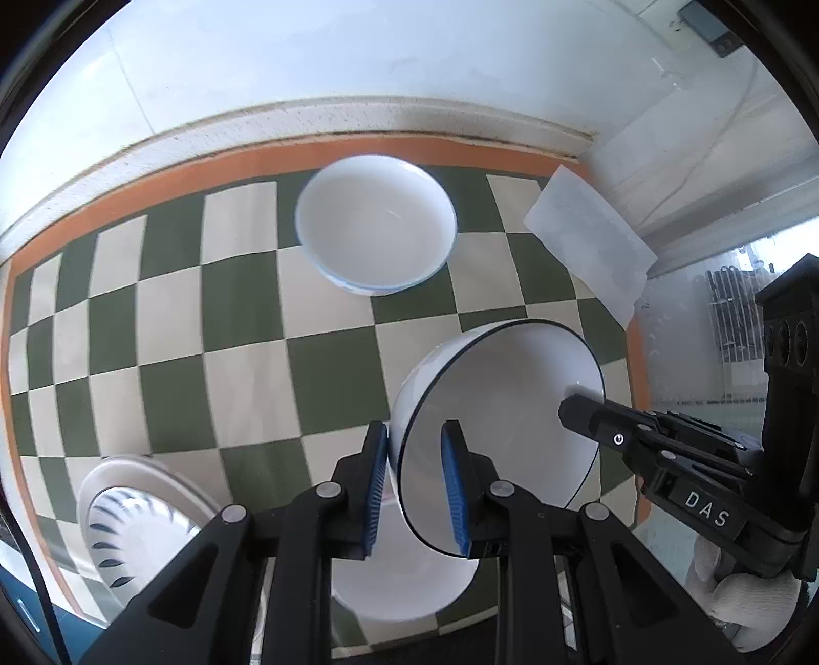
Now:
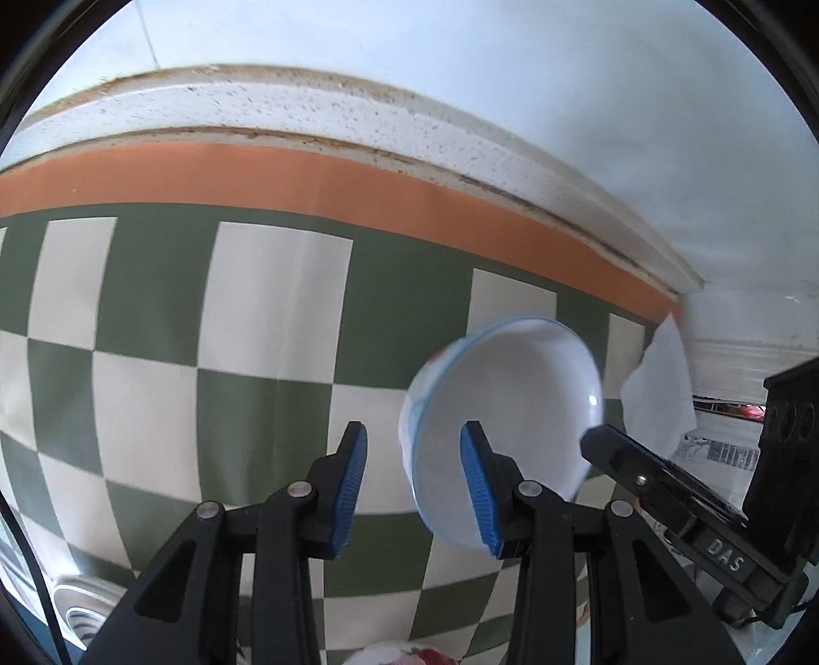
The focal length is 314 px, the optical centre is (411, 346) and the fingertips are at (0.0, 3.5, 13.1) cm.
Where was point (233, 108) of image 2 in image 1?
[199, 143]
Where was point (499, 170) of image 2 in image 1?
[349, 118]
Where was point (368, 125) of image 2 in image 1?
[268, 127]
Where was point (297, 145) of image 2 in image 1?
[237, 151]
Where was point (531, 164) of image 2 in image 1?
[360, 105]
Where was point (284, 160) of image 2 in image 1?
[231, 160]
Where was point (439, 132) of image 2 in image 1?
[303, 113]
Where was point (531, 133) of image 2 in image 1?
[350, 89]
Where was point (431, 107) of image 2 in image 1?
[293, 103]
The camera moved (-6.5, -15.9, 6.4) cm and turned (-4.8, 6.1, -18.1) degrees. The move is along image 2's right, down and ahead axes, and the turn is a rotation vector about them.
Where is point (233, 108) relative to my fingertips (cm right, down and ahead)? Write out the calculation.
In image 1: (199, 143)
Lens distortion: too large to triangulate
Depth by eye: about 11.1 cm
Right of the camera: about -9.6 cm
Down from the camera: about -12.8 cm
Offset = (right, down, depth) - fingertips = (-9.6, -12.8, 11.1) - (0.0, 3.5, 13.1) = (-9.6, -16.3, -2.0) cm
Between the fingers? no
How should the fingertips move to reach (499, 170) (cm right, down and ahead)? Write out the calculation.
In image 1: (349, 118)
Lens distortion: too large to triangulate
Depth by eye: about 16.9 cm
Right of the camera: about 5.5 cm
Down from the camera: about -11.1 cm
Offset = (right, down, depth) - fingertips = (5.5, -11.1, 16.9) - (0.0, 3.5, 13.1) = (5.5, -14.6, 3.8) cm
Between the fingers? no
